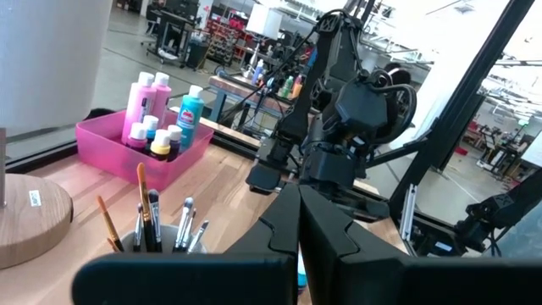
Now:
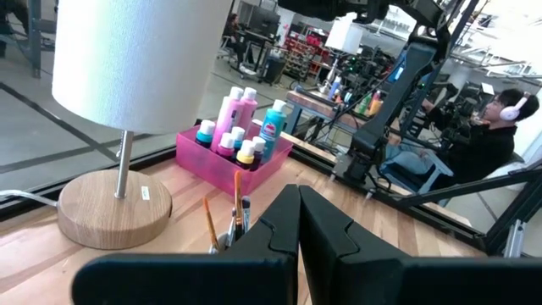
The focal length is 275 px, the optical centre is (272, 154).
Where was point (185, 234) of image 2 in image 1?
[91, 238]
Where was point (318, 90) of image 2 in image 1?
[241, 74]
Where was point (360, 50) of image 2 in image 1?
[281, 35]
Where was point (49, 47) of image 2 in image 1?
out of view
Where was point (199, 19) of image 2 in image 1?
out of view
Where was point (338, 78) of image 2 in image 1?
[261, 62]
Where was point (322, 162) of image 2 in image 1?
[245, 147]
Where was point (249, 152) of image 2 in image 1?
[164, 141]
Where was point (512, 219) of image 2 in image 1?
[407, 184]
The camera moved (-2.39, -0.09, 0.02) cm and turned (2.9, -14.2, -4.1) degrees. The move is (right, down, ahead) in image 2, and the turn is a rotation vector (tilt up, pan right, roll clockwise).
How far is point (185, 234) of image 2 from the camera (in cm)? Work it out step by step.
In image 1: (91, 238)
Lens distortion: small
Without the rotation = (91, 238) rotated by (-2.9, 14.2, 4.1) degrees = (169, 233)
Parallax in x = 169 - 185 = -16 px
Pixels from centre = 169 - 272 = -103 px
Depth = (focal length × move right - pixels from centre × move ahead) / parallax = (275 × (-2.39) - (-103) × 0.02) / (-16) = (-657.25 - (-2.06)) / (-16) = -655.19 / (-16) = 40.9 cm
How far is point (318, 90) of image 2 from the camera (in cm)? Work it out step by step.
In image 1: (241, 74)
Lens distortion: small
Without the rotation = (241, 74) rotated by (-2.9, 14.2, 4.1) degrees = (315, 89)
Parallax in x = 315 - 318 = -3 px, too small to triangulate
Depth by eye ≈ 225.2 cm
